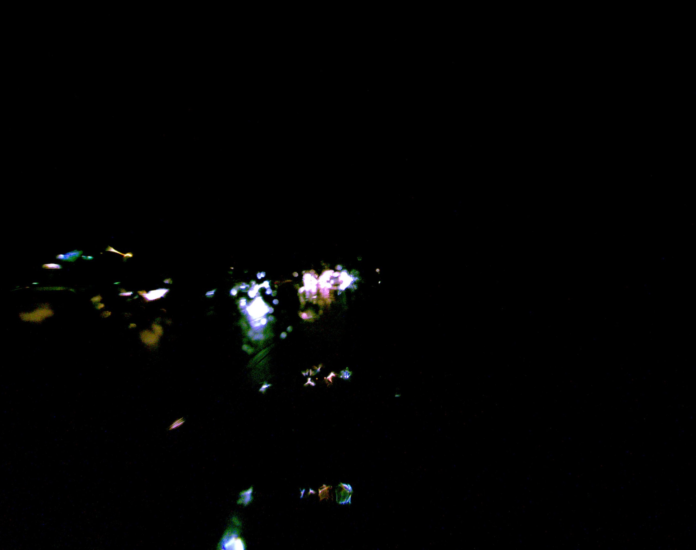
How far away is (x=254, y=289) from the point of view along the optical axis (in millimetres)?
20680

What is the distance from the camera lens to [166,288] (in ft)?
36.2

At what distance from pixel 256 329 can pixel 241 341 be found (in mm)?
1518

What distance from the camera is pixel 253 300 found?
665 inches

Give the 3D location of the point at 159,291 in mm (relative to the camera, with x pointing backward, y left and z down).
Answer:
(-10649, 7889, 713)

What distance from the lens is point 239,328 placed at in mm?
8080

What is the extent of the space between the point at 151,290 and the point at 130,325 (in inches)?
58.7

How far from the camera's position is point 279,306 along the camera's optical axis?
14.0 metres

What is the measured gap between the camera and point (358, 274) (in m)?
40.7

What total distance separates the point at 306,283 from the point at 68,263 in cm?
2675

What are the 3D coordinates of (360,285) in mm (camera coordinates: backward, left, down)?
(-40613, -1163, 1838)

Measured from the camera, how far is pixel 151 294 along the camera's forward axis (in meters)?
10.6

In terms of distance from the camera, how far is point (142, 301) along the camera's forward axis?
10422 millimetres

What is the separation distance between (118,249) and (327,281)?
36.7m

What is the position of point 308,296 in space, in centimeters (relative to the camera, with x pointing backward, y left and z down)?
(-1917, 324, 169)

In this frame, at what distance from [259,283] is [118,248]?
3591cm

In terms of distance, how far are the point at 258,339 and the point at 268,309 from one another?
580cm

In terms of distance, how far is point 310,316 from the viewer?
33.4ft
